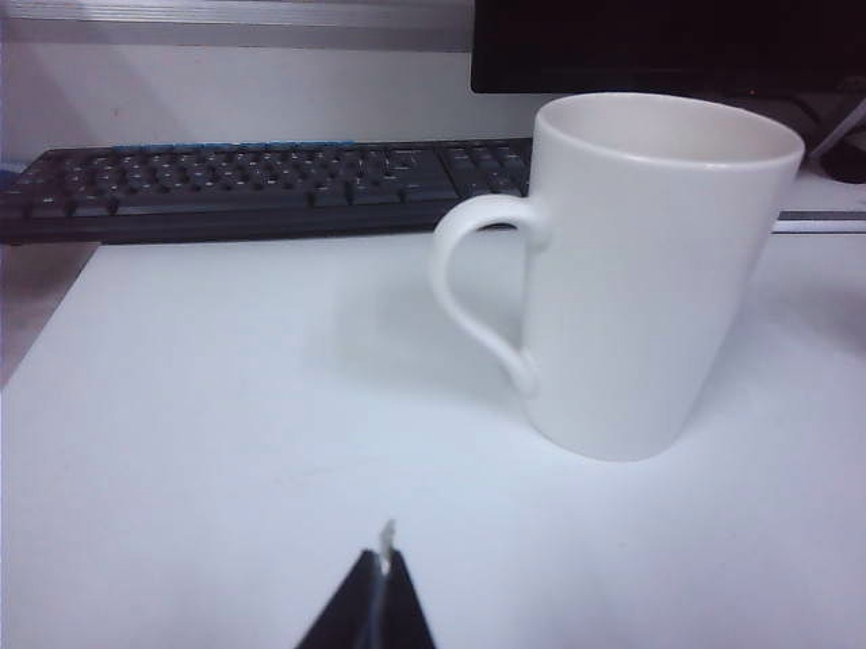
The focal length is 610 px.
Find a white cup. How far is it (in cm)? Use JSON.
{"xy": [647, 212], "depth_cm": 18.1}
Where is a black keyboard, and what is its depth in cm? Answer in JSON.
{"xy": [172, 192], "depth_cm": 39.1}
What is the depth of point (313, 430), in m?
0.25
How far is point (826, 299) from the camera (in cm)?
35.8
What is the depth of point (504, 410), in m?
0.27
